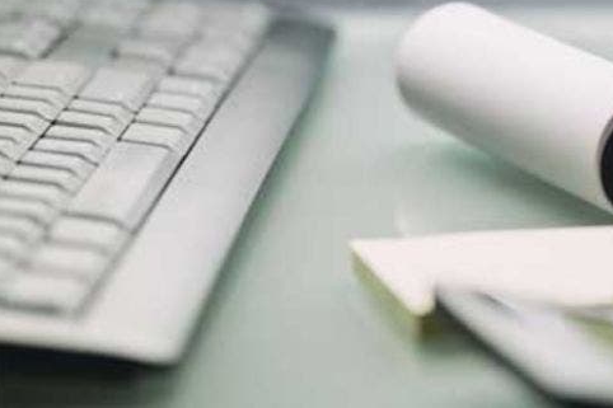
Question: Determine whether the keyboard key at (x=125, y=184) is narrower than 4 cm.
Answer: yes

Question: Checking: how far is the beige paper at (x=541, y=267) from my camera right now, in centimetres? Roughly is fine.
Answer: 71

